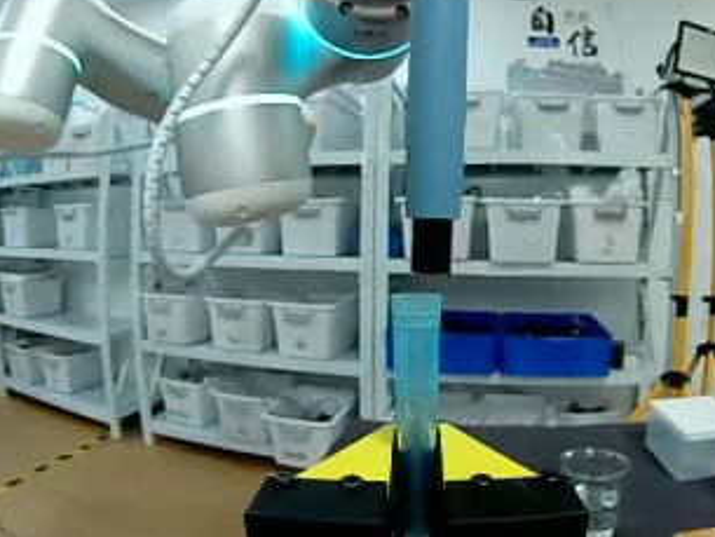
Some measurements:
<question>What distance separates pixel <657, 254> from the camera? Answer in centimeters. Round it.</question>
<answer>195 centimeters</answer>
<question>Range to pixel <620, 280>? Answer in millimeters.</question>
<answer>2115 millimeters</answer>
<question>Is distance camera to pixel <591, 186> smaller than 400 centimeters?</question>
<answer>yes</answer>
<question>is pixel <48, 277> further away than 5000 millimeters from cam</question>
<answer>no</answer>
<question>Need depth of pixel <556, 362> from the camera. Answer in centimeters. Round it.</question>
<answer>168 centimeters</answer>
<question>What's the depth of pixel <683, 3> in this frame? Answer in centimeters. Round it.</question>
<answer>195 centimeters</answer>
